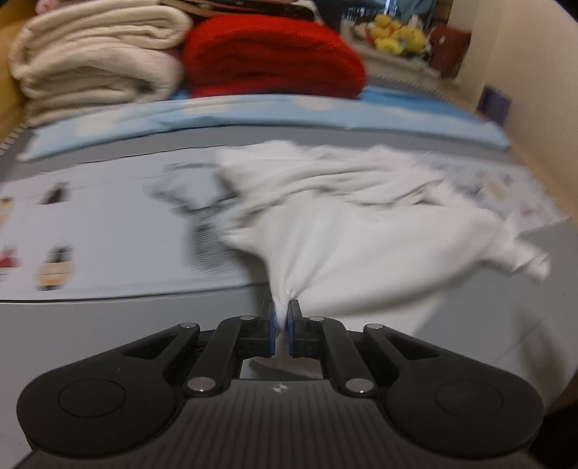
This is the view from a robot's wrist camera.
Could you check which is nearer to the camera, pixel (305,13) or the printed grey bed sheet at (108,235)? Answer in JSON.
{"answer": "printed grey bed sheet at (108,235)"}
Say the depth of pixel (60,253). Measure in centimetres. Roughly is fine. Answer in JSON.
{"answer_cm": 29}
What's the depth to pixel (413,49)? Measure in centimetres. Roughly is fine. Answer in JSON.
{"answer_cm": 114}
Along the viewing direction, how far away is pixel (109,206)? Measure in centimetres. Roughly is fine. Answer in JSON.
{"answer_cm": 37}
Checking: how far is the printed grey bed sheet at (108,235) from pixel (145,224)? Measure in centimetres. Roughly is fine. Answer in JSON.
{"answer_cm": 6}
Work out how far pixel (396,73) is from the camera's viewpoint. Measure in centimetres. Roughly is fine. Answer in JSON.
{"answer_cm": 119}
